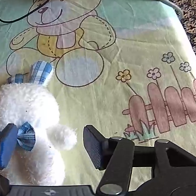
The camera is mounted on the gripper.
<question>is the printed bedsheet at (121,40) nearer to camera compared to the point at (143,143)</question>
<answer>no</answer>
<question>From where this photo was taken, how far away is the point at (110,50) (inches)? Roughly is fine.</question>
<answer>~11 inches</answer>
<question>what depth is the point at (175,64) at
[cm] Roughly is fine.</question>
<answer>~24 centimetres</answer>
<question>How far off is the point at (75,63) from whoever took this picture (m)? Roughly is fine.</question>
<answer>~0.27 metres</answer>
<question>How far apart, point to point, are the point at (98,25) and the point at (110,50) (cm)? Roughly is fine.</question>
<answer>~5 centimetres</answer>
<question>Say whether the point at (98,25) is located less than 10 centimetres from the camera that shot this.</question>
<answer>no</answer>
